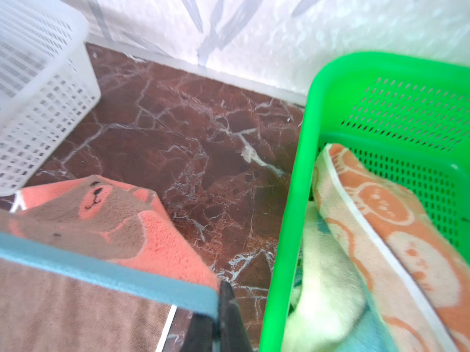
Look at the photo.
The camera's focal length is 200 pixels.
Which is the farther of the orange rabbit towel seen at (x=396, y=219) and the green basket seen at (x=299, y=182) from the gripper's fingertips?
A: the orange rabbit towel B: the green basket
A
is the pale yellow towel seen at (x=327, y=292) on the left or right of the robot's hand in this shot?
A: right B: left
A
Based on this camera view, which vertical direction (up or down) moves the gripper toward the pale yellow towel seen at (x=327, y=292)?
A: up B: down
B
